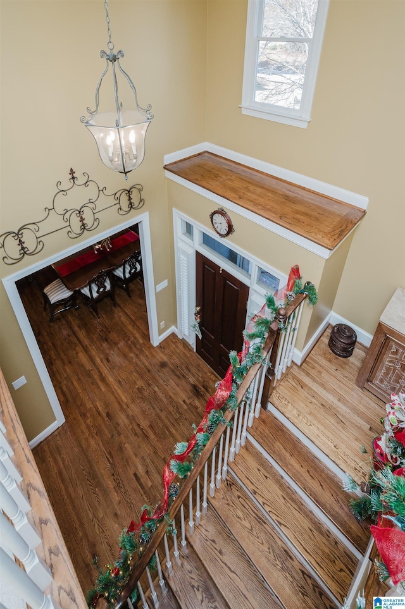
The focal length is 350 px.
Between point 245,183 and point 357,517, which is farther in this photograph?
point 245,183

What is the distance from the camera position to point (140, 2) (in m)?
3.34

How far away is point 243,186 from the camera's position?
396 cm

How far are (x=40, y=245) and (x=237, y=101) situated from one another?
276 cm

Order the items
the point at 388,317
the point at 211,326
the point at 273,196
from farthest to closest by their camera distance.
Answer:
the point at 211,326
the point at 273,196
the point at 388,317

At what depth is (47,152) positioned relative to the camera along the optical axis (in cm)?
332

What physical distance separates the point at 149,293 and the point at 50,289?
216cm

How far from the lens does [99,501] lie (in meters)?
4.27

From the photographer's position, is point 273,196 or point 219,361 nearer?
point 273,196

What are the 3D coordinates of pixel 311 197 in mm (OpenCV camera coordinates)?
(1150, -1133, 3711)

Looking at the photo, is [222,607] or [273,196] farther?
[273,196]

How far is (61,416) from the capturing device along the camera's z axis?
195 inches

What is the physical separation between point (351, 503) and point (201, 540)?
1.19 metres

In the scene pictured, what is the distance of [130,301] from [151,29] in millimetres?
4526

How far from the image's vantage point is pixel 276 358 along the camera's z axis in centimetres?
308

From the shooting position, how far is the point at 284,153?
3.88 metres

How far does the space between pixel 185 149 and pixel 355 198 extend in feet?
7.51

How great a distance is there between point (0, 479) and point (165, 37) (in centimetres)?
424

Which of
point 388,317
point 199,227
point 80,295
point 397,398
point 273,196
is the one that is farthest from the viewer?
point 80,295

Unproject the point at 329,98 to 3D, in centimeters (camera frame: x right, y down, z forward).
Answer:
(118, -191, 325)

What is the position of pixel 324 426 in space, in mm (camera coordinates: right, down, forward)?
(1130, 1127, 3232)

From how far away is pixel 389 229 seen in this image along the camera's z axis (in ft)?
10.9

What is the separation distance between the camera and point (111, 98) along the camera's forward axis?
3.55m
